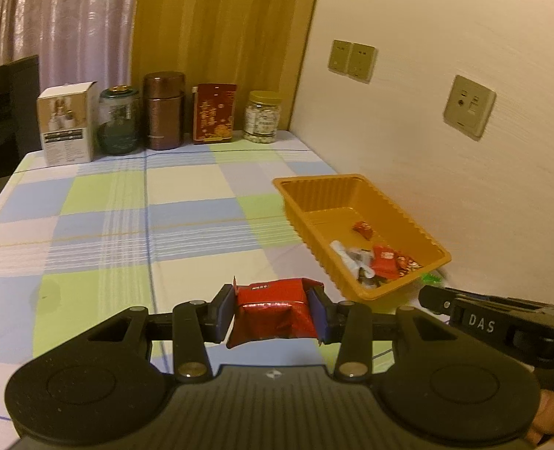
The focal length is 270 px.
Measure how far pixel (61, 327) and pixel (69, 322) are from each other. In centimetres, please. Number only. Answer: 1.4
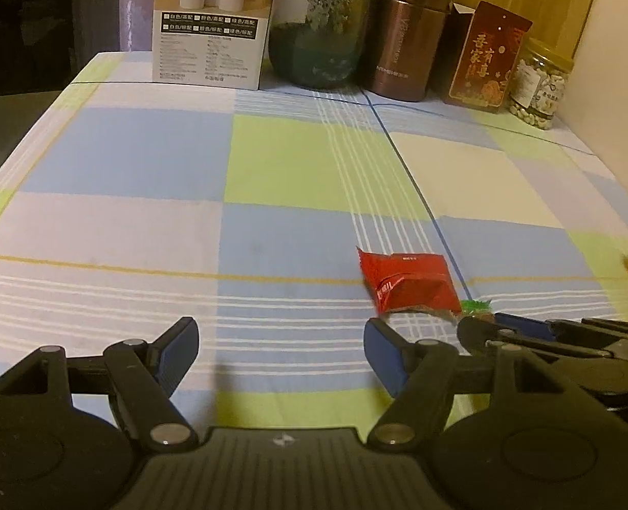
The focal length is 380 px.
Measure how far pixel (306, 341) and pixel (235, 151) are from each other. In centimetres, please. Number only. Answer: 19.3
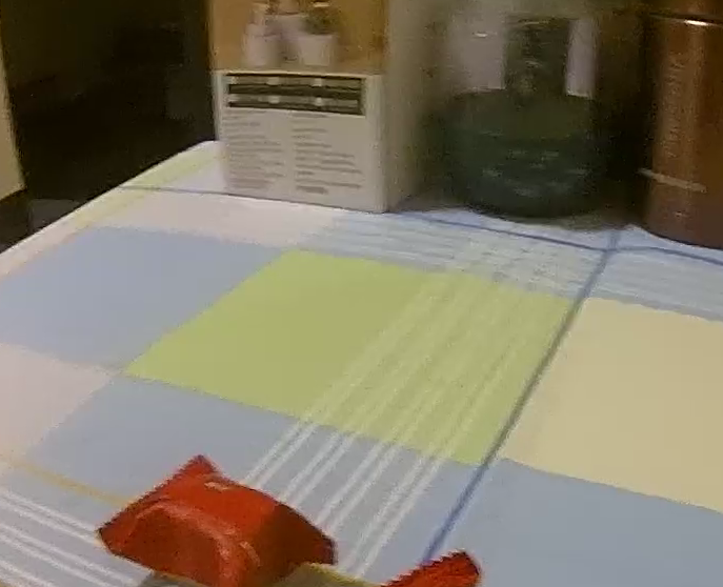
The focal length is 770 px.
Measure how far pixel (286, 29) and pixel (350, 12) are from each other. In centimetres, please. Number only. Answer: 4.8
